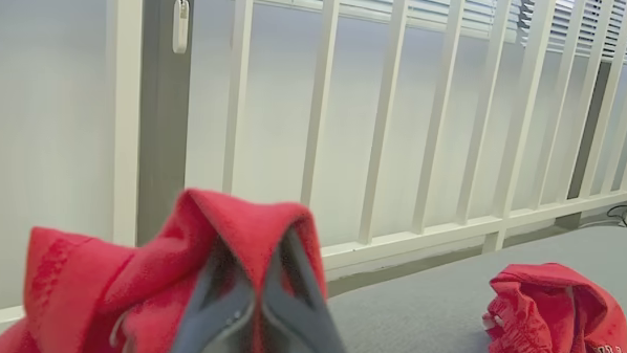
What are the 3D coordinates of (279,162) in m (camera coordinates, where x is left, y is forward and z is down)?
(0.079, 1.187, -0.031)

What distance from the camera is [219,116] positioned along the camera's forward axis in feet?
3.402

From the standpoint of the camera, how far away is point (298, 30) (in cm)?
112.2

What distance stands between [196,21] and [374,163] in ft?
1.525

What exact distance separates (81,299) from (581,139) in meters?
2.144

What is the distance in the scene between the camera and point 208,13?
972 mm

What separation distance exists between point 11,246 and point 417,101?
3.279 ft

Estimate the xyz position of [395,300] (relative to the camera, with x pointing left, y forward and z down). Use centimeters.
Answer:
(-10.6, 67.9, 16.1)

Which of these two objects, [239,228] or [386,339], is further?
[386,339]

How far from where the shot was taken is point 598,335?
50.1 cm

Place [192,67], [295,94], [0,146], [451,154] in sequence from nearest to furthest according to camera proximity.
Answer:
[0,146] < [192,67] < [295,94] < [451,154]

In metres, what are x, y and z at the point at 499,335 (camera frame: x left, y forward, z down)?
(-0.191, 0.551, 0.165)

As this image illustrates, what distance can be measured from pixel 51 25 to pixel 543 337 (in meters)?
0.836

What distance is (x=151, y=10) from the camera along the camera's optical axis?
2.855 feet

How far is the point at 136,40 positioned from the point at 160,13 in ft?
0.655

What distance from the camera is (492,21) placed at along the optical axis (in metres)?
1.480

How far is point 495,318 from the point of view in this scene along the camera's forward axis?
22.51 inches

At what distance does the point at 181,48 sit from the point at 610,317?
69.0 centimetres

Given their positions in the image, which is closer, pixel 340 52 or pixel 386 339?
pixel 386 339

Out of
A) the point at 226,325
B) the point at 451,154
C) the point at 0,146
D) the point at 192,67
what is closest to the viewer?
the point at 226,325

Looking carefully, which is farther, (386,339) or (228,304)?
(386,339)

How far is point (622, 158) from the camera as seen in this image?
221.9 centimetres

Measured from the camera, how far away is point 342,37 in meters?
1.184
